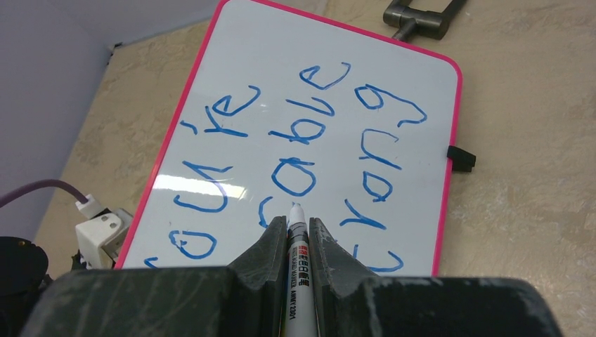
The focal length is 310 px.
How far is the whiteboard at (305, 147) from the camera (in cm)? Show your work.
Real size ≈ 28.0 cm
Edge pixels: (169, 131), (450, 165)
Size in pixels = √((450 - 169)² + (165 - 131)²) = 283 px
Distance from the camera = focal length · real size / size in pixels = 310 · 28.0 / 283 = 30.7 cm
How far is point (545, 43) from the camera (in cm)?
34.5
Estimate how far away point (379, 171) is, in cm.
30.1
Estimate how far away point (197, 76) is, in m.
0.299
